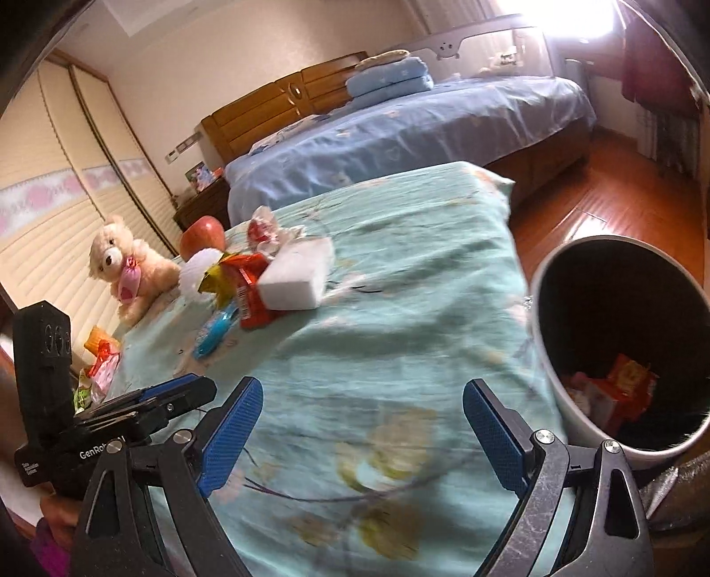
The spot at pixel (464, 485) has a depth from the camera of nine centimetres.
The spot at pixel (237, 95) has a depth from the camera of one hundred seventy-five centimetres.
The spot at pixel (422, 269) has a depth from the camera of twenty centimetres.
The spot at pixel (224, 331) has a depth from the camera of twenty-five centimetres.
The spot at pixel (130, 297) has a depth from the camera of forty-one centimetres.
The spot at pixel (225, 115) has a depth from the camera of one hundred seventy-five centimetres.
Relative to the camera, the spot at pixel (176, 455) sits at a depth of six centimetres.
